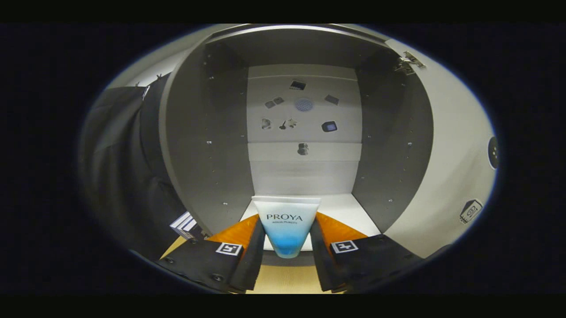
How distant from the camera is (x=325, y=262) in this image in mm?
62

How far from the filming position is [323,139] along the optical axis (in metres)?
0.429

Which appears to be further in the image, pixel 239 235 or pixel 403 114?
pixel 403 114

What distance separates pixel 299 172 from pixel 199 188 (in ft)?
1.061

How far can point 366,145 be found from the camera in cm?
38.3

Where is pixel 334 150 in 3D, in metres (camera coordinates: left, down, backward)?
(-0.154, -0.051, -0.434)

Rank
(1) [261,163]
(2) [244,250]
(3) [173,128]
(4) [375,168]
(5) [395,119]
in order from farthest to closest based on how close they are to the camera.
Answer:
(1) [261,163] > (4) [375,168] > (5) [395,119] > (3) [173,128] > (2) [244,250]

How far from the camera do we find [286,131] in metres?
0.431

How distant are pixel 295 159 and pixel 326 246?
1.265ft

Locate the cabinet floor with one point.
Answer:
(349,212)

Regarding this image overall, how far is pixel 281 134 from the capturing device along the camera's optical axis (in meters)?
0.435

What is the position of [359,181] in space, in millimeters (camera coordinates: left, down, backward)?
(-240, 63, -430)

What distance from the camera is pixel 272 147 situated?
1.465 ft

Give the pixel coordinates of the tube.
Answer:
(286,225)

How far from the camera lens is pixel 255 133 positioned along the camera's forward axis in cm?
43.9

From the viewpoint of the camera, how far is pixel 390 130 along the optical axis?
0.252 m

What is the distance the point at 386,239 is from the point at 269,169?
1.402 ft

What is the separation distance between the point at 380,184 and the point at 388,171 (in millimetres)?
53

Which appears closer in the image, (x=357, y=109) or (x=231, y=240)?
(x=231, y=240)
